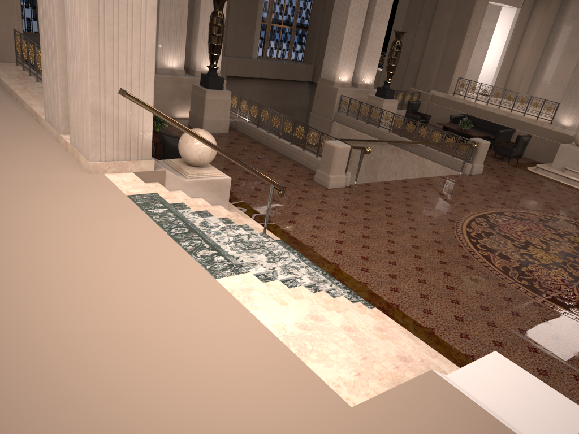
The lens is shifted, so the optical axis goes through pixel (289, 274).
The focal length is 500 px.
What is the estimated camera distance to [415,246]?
7723 millimetres

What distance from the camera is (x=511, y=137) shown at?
15.8 meters

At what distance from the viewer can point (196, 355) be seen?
121 inches

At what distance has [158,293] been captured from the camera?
360cm

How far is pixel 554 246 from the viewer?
8833 mm

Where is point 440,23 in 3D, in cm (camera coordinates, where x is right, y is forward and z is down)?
(526, 1731, -872)

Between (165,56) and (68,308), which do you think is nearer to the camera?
(68,308)

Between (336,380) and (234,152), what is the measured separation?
831 cm

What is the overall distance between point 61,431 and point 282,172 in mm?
8063

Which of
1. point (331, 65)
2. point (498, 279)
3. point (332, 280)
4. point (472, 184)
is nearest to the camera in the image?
point (332, 280)

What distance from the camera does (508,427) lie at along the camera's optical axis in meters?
2.97

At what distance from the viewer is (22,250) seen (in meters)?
3.81

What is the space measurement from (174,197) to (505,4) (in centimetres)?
1806

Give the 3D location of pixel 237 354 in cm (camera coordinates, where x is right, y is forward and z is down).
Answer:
(-33, 315, 50)

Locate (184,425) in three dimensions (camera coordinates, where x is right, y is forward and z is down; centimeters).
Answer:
(-54, 256, 78)

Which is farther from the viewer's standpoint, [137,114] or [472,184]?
[472,184]

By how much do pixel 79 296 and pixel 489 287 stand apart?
215 inches

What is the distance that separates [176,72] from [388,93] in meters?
6.31

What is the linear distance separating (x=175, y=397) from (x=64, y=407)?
1.83 feet

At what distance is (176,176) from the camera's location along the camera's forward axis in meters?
6.07

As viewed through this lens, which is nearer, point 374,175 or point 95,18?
point 95,18

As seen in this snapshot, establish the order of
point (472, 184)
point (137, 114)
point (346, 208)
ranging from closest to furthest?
point (137, 114) < point (346, 208) < point (472, 184)

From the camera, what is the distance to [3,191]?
4.65m
